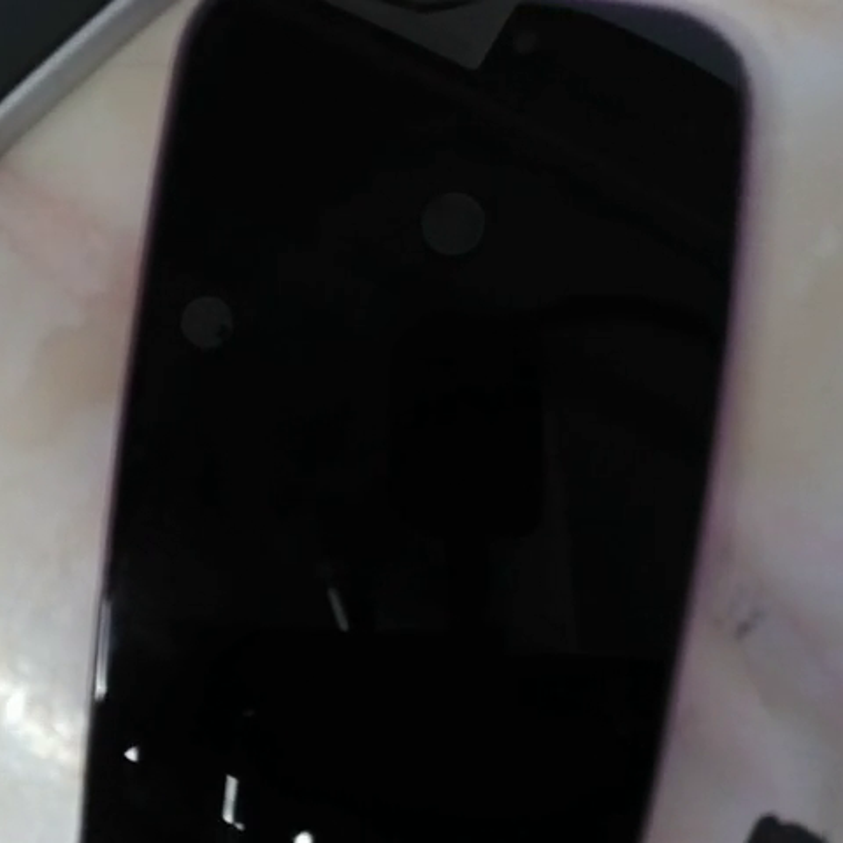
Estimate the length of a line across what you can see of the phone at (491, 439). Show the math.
Real size ≈ 7.0 cm
Endpoints: (126, 397), (707, 464)
Size in pixels = √((707 - 126)² + (464 - 397)²) = 585 px
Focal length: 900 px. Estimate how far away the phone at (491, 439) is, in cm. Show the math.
Depth = focal length × real size / size in pixels = 900 × 7.0 / 585 = 10.8 cm
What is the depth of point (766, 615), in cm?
10.7
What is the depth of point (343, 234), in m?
0.10
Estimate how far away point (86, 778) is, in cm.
11.5
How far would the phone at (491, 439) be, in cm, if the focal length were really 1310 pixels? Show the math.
Depth = focal length × real size / size in pixels = 1310 × 7.0 / 585 = 15.7 cm
